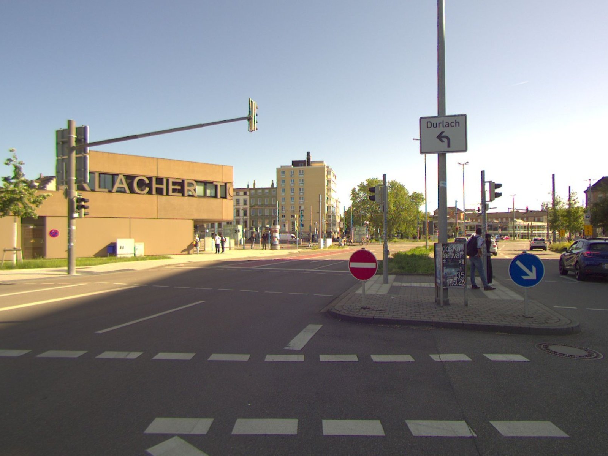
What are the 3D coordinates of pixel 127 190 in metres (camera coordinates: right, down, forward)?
(-13.45, -2.75, 29.10)

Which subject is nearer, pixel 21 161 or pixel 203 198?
pixel 21 161

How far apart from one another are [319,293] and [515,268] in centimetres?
460

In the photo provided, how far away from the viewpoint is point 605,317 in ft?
22.7

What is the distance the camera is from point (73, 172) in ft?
53.8

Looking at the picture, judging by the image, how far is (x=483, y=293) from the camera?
9619 mm

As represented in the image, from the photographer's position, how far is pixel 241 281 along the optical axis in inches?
456

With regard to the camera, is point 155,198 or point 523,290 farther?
point 155,198

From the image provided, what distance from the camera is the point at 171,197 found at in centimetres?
3093

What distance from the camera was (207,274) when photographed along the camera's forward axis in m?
13.7

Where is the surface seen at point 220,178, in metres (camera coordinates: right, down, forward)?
(-7.29, -4.24, 33.34)

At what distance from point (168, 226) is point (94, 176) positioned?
6.22 meters

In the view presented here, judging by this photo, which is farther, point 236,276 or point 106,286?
point 236,276

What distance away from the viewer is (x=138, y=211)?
29499mm

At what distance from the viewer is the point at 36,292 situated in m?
9.36

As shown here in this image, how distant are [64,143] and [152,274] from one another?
720cm

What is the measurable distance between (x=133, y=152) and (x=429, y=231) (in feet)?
104

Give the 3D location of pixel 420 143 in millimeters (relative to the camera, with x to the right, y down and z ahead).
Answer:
(2467, -1701, 7811)

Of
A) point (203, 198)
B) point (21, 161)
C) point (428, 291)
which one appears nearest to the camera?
point (428, 291)

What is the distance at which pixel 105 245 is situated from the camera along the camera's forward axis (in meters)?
28.2

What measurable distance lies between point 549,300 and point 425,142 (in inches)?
188

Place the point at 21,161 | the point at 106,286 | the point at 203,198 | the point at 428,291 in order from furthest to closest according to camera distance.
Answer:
the point at 203,198, the point at 21,161, the point at 106,286, the point at 428,291

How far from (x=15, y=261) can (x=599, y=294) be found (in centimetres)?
2397
